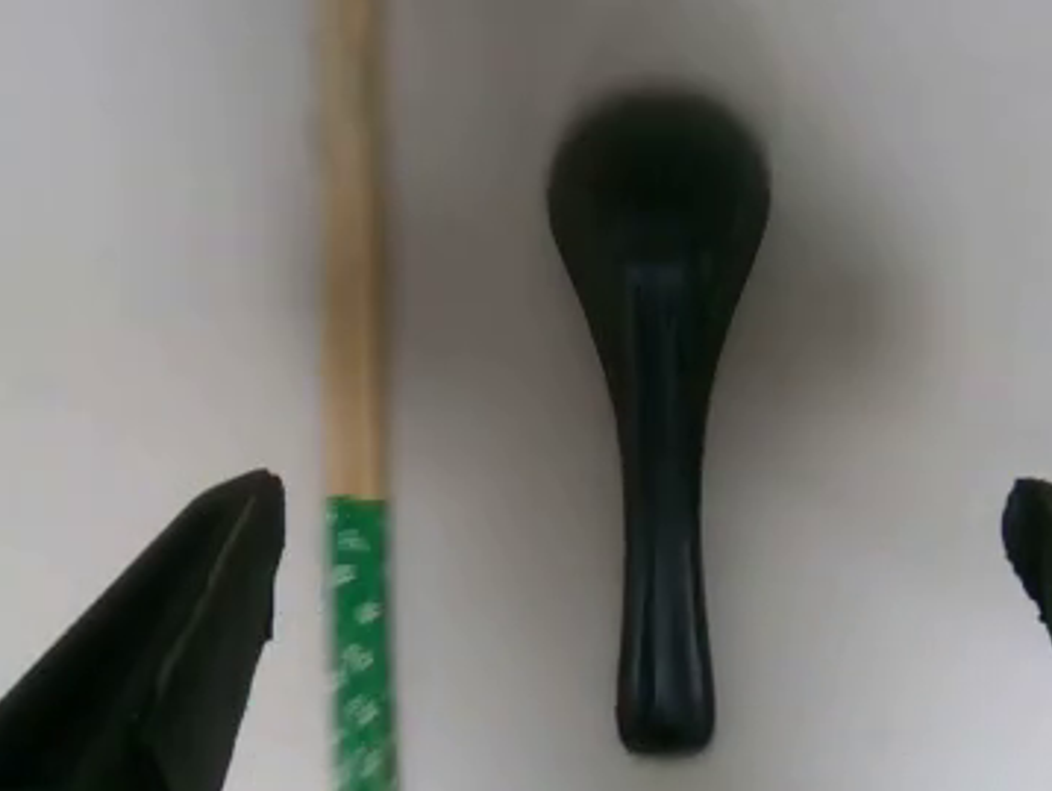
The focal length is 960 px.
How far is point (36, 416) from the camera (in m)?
0.23
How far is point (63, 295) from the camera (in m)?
0.23
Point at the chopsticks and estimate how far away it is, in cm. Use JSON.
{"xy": [351, 442], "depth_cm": 23.1}
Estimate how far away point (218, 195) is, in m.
0.23
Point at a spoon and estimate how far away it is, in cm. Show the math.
Pixel: (653, 442)
Edge pixels: (658, 89), (658, 754)
Apparent size = 754 − 89 = 665 px
Actual size ≈ 14.9 cm
Distance = focal length × actual size / apparent size = 960 × 14.9 / 665 = 21.5 cm
